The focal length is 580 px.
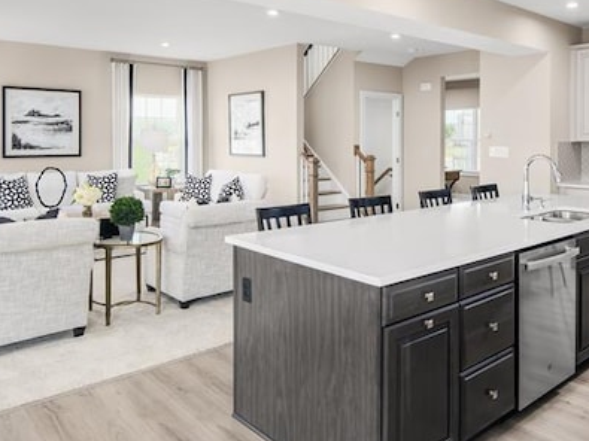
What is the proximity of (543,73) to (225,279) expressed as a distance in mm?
3917

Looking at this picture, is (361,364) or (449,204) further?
(449,204)

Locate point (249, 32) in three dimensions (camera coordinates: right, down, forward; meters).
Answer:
(-0.55, -2.38, 7.40)

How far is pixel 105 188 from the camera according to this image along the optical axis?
27.7 ft

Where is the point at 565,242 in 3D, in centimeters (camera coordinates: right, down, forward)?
(147, 12, 303)

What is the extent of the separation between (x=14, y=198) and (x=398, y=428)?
6.94 m

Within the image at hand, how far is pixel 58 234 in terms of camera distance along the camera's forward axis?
3.98m

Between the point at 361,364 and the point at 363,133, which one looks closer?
the point at 361,364

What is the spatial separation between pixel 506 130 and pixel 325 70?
3.93 meters

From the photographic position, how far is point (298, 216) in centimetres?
350

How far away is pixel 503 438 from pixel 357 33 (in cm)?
574

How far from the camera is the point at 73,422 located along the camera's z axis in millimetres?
2988

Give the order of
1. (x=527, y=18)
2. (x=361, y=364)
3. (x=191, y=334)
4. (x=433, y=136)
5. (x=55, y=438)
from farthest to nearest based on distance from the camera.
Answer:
(x=433, y=136) > (x=527, y=18) > (x=191, y=334) > (x=55, y=438) > (x=361, y=364)

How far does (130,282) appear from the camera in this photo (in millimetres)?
5940

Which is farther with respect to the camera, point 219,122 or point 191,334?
point 219,122

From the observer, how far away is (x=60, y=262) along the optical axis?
160 inches

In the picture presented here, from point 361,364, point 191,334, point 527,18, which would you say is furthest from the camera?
point 527,18

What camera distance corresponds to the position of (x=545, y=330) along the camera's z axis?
114 inches

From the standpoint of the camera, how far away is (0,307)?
12.8 feet

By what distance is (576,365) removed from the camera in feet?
10.4

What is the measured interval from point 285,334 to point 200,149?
8.03 m

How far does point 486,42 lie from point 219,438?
4.36 metres

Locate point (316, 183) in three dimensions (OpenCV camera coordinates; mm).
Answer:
(332, -527, 8375)
